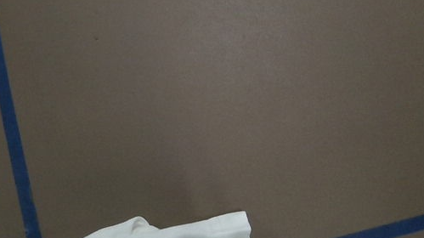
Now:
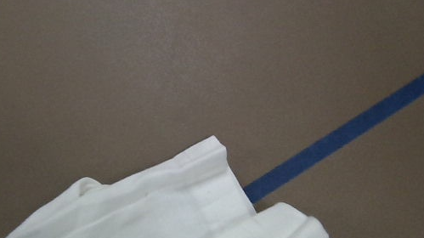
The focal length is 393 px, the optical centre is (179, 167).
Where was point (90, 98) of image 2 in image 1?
[160, 147]
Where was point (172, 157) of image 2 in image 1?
[208, 218]
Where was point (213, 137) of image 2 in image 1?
[244, 213]
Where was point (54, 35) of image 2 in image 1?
[147, 85]
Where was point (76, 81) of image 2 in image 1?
[153, 130]
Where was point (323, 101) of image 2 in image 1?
[344, 208]
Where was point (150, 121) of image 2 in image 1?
[201, 182]
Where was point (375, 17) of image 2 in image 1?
[413, 148]
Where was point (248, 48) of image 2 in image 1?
[298, 143]
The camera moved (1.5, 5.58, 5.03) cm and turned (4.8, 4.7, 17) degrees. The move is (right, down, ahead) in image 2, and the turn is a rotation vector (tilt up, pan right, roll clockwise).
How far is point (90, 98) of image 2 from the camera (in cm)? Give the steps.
In image 1: (160, 147)
Lens distortion: small
Without the rotation = (160, 147) rotated by (-4.8, -4.7, -17) degrees = (128, 191)
Parallax in y = 191 - 98 = 93 px
Pixels from centre = 191 - 167 = 24 px
Depth = (focal length * move down - pixels from centre * move ahead) / parallax = (393 * 5.58 - 24 * 5.03) / 93 = (2192.94 - 120.72) / 93 = 2072.22 / 93 = 22.3 cm
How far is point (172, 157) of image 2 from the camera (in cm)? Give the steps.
In image 1: (208, 218)
Lens distortion: small
Without the rotation = (208, 218) rotated by (-4.8, -4.7, -17) degrees = (195, 245)
Parallax in y = 245 - 157 = 88 px
Pixels from centre = 245 - 167 = 78 px
Depth = (focal length * move down - pixels from centre * move ahead) / parallax = (393 * 5.58 - 78 * 5.03) / 88 = (2192.94 - 392.34) / 88 = 1800.6 / 88 = 20.5 cm
